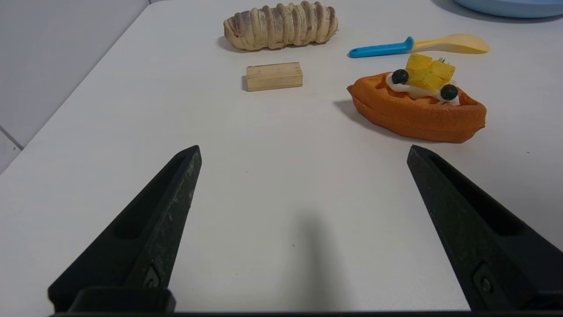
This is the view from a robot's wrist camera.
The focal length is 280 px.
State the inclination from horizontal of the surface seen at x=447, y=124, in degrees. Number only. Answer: 76
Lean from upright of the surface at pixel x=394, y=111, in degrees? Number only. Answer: 8
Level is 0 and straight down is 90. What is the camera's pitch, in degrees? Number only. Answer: 46
